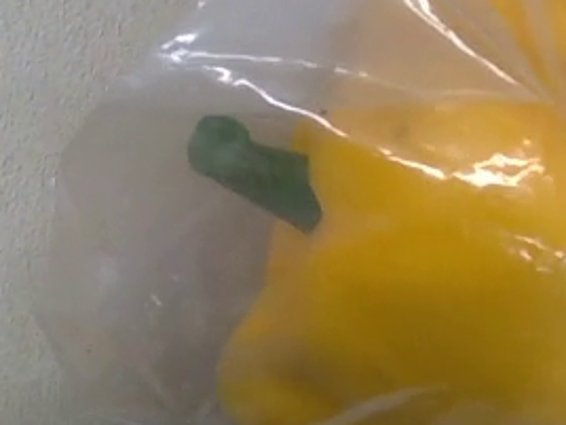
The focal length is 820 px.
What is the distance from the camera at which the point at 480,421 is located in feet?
0.488

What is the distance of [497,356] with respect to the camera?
14.5cm

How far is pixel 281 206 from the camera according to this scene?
0.147 meters

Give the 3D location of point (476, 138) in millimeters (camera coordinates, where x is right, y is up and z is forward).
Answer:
(34, 13, 148)

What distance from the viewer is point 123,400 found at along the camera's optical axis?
146mm

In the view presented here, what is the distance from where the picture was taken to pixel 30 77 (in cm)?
14.2

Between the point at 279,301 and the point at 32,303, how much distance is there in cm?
4.3

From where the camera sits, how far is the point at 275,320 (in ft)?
0.469

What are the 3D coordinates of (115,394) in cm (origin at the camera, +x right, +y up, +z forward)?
(-3.0, -3.3, 14.5)

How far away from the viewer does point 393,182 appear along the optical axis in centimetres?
14.4

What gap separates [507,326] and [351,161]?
0.040 metres

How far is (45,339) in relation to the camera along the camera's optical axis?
0.466 feet

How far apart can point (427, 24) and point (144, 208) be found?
0.207 ft

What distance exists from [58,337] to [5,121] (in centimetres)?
3.8

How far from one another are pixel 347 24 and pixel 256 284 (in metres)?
0.051

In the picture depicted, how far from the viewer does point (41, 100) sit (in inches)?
5.60

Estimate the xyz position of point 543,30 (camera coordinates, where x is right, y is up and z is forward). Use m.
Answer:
(0.050, 0.034, 0.162)

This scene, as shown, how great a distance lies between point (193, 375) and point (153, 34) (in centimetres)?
6.1
